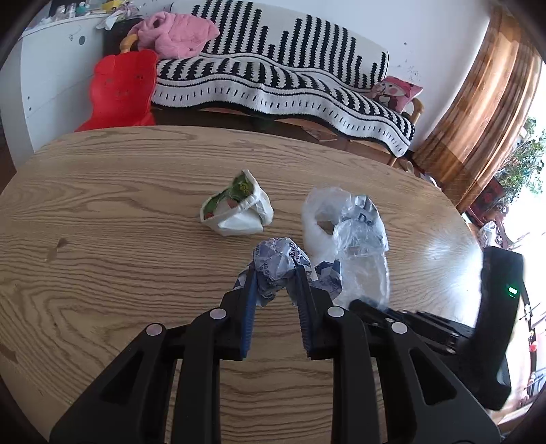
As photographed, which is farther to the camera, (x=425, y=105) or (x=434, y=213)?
(x=425, y=105)

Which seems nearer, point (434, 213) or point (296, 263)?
point (296, 263)

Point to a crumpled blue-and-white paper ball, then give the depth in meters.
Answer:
(278,261), 0.119 meters

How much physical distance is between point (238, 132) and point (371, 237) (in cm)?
30.7

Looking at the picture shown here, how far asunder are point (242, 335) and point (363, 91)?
1612mm

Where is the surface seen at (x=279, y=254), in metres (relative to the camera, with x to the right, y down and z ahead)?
(0.003, 0.019, 0.120)

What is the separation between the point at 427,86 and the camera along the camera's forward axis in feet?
4.258

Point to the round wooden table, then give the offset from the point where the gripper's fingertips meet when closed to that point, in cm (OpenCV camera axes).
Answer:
(102, 246), offset (-18.3, -0.8, 3.9)

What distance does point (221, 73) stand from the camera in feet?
2.320

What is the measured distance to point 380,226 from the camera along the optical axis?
0.226m

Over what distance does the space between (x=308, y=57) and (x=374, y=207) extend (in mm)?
1335

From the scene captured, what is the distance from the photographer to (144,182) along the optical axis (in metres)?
0.240

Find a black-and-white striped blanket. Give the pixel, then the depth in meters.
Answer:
[280,79], 0.776 meters

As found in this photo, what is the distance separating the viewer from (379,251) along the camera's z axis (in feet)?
0.658

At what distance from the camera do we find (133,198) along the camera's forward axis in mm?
219

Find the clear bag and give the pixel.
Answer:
[362,273]

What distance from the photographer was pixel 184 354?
5.4cm

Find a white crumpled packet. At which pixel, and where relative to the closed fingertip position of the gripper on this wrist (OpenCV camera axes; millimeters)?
(239, 212), offset (-28, -43, 39)

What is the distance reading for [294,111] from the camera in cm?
84.9

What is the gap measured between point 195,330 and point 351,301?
0.495ft

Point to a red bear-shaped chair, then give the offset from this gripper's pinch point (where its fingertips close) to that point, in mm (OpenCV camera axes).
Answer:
[119, 89], offset (-664, -607, 454)

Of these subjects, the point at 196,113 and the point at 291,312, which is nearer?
the point at 291,312

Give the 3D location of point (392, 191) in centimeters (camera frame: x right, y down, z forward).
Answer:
(25.1, -6.3, 39.0)
